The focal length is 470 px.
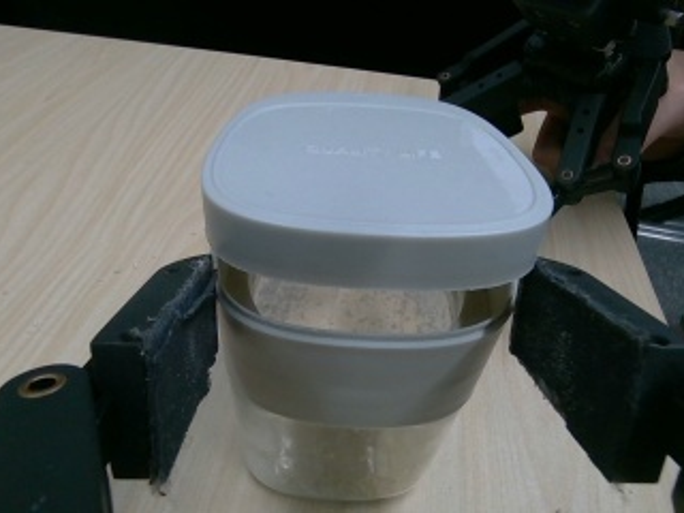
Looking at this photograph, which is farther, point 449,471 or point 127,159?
point 127,159

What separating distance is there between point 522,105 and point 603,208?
94 millimetres

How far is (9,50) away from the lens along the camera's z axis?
41.3 cm

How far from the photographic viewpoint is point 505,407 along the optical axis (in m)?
0.199

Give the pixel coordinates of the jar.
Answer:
(368,321)

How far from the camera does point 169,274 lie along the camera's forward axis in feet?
0.282

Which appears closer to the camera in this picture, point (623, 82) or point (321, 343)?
point (321, 343)

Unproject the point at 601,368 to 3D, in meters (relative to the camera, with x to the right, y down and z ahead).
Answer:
(0.042, 0.018, 0.077)

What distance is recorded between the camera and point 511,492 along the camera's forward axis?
0.174 m

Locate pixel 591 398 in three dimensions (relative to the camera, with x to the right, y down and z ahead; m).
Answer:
(0.042, 0.024, 0.080)

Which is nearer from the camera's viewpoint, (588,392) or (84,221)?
(588,392)

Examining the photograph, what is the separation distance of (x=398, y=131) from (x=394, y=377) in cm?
5.2

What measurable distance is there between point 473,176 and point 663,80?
18.1 centimetres

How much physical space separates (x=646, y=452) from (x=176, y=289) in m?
0.080

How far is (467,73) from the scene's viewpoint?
272 mm

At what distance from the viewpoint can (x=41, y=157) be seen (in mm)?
301

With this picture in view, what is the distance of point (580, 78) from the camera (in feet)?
0.730

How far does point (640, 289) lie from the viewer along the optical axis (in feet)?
0.846
